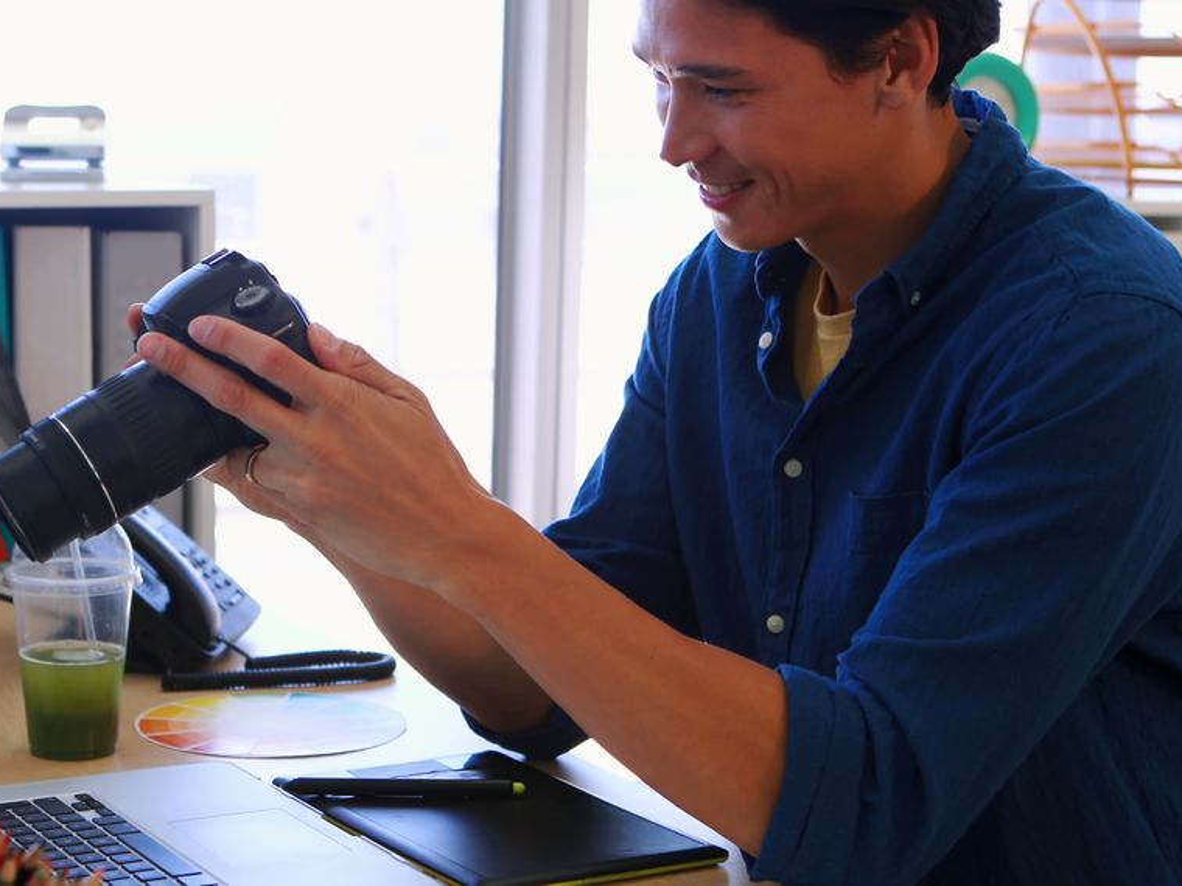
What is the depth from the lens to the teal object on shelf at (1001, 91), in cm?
257.0
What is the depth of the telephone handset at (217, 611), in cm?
137.1
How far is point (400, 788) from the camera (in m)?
1.077
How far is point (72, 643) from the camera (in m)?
1.162
